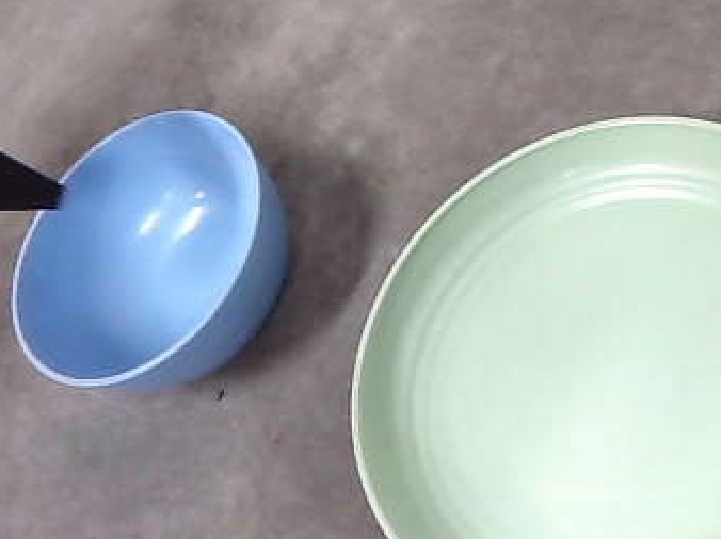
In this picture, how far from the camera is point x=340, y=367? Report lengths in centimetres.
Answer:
42.4 centimetres
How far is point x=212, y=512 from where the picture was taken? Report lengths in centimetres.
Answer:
42.5 centimetres
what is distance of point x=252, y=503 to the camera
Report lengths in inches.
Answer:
16.4 inches
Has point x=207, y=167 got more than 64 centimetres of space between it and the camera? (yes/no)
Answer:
no
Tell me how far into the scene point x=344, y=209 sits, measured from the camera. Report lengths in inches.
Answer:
18.3 inches
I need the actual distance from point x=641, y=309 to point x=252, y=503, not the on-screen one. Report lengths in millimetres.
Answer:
185 millimetres
